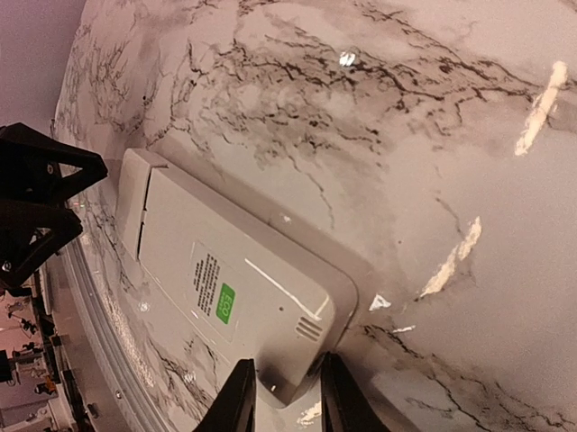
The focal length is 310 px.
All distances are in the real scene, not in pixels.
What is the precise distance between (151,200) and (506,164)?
134 mm

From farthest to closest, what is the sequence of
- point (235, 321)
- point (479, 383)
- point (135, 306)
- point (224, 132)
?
point (135, 306) > point (224, 132) > point (235, 321) > point (479, 383)

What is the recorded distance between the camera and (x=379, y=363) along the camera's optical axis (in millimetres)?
84

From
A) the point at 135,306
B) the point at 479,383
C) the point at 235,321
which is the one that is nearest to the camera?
the point at 479,383

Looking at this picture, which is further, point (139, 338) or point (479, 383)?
point (139, 338)

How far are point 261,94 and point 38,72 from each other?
658 mm

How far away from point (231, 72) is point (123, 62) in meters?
0.16

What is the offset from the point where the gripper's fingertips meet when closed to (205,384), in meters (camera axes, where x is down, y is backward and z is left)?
(0.042, -0.055, 0.044)

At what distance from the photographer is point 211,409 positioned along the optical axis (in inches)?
2.47

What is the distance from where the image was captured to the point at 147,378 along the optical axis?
20.7cm

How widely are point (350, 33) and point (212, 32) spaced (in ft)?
0.26

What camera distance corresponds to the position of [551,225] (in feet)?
0.17

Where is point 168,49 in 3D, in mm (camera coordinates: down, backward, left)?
(-100, -163, 69)

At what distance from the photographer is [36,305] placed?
252.0cm

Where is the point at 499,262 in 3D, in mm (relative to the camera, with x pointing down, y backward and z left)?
(12, -62, -53)

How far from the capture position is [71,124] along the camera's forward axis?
0.36 meters

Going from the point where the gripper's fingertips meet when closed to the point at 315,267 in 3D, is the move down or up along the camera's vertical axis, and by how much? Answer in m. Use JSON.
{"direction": "up", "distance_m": 0.036}

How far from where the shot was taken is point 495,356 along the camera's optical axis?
0.201 feet

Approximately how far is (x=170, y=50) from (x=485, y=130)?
170mm

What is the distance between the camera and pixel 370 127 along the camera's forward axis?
0.08 metres

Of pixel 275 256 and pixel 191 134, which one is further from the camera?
pixel 191 134

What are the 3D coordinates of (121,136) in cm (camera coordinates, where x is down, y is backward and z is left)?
(-6.0, -21.2, 12.3)

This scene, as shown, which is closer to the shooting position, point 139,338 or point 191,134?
point 191,134

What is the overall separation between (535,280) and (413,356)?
40 mm

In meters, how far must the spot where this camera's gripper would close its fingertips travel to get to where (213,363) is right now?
0.06

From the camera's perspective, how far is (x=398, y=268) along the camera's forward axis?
8.1cm

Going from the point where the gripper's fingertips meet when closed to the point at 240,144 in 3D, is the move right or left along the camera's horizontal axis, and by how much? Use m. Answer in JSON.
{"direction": "left", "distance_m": 0.019}
